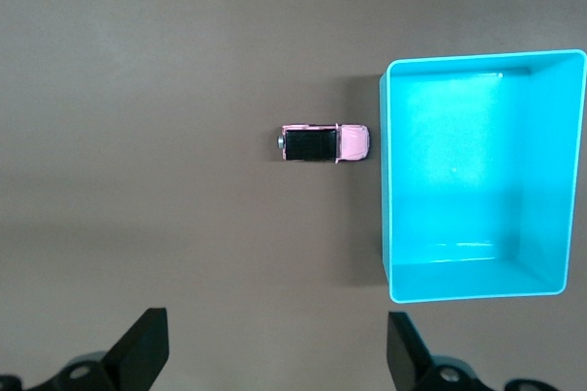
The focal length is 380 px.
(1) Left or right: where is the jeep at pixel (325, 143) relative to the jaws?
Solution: right
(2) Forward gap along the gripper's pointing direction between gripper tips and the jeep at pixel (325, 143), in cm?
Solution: 37.8
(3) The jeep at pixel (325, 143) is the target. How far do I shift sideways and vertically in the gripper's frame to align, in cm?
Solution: 4.3 to the right; 7.1 up
